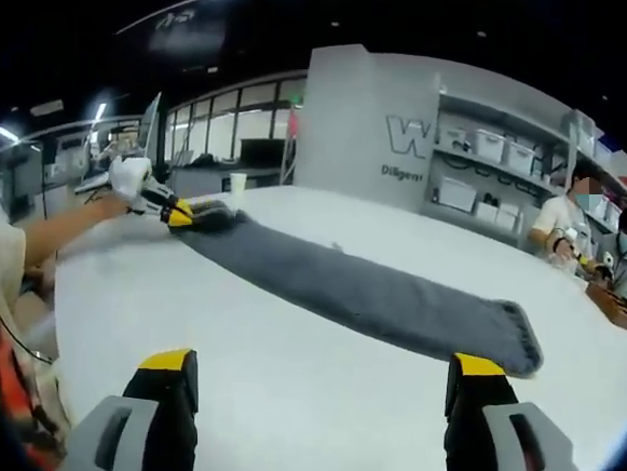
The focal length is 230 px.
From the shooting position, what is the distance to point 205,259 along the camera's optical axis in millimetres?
353

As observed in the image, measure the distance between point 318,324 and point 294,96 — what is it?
161.50 inches

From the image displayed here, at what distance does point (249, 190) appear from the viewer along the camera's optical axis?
1.02 m

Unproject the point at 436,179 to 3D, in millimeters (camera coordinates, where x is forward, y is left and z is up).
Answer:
(2304, -1403, 661)

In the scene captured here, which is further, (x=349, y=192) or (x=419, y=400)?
(x=349, y=192)

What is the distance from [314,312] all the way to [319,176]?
9.172 ft

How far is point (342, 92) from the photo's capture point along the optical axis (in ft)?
8.20

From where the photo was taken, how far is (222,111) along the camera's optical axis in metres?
4.37

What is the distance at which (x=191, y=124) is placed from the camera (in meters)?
5.01

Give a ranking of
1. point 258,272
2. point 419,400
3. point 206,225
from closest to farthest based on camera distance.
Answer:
point 419,400, point 258,272, point 206,225

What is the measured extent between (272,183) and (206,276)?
2865mm

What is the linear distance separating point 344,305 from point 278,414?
15.4cm

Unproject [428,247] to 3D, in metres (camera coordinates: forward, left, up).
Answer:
(0.550, -0.305, -0.029)

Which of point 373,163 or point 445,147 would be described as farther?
point 373,163

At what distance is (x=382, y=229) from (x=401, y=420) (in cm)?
56.0

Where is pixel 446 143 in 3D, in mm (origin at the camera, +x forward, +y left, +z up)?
(1766, -1237, 894)

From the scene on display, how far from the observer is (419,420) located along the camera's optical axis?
126mm

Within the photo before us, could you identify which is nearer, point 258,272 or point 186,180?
point 258,272

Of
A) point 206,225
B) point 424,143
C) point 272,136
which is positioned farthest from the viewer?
point 272,136

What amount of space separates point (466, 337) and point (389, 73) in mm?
3046

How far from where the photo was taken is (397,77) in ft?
7.20

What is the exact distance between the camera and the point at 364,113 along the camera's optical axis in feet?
8.25

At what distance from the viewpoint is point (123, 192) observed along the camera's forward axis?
0.30 meters
